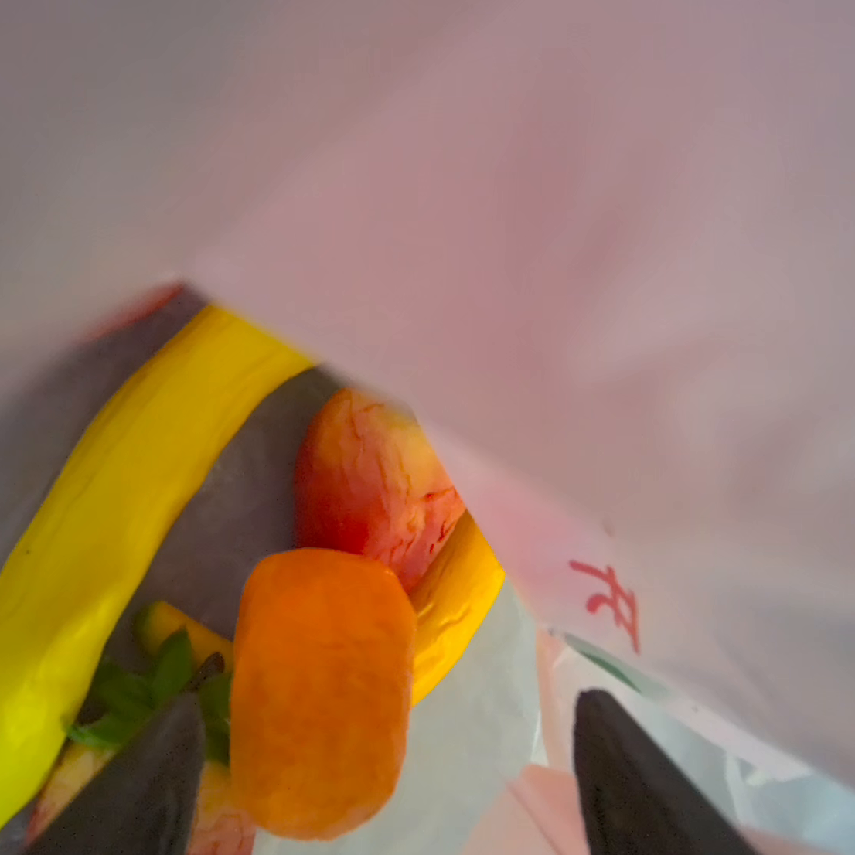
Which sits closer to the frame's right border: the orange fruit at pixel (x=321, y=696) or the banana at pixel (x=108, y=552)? the orange fruit
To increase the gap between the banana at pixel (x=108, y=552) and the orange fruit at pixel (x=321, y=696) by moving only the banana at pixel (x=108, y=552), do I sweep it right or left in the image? left
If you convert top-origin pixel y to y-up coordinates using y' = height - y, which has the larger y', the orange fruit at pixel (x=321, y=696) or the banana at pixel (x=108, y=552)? the banana
